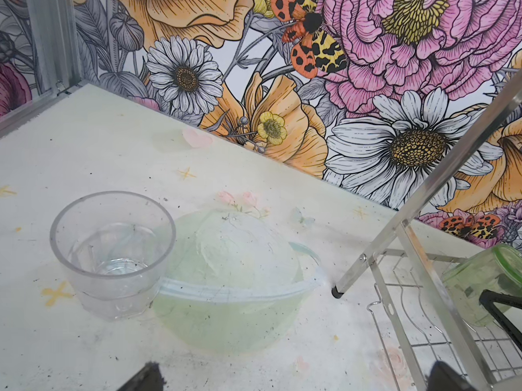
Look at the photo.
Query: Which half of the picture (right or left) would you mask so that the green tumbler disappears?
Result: right
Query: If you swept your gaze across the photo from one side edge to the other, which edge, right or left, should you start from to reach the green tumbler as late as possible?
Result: left
